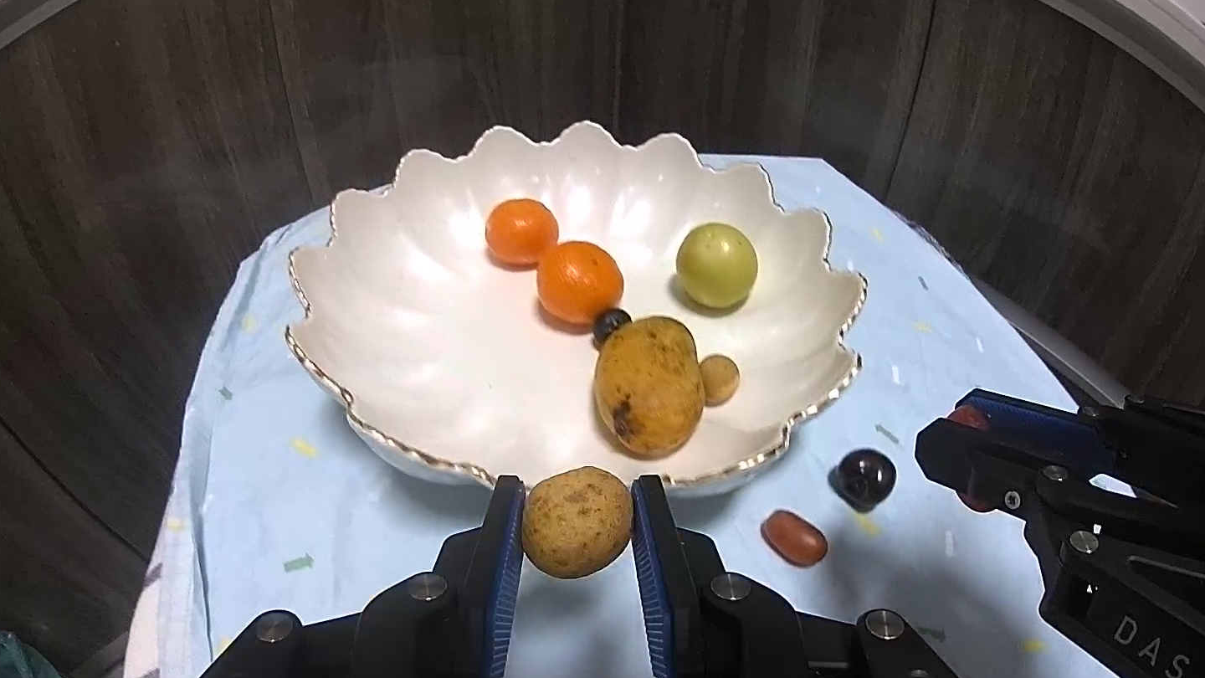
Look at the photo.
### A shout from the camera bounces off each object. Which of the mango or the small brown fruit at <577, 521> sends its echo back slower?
the mango

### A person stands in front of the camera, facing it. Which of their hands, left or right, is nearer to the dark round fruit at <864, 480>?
left

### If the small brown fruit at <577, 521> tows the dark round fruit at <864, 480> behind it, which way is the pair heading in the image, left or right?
left

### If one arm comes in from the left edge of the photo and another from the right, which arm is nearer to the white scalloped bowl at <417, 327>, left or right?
left

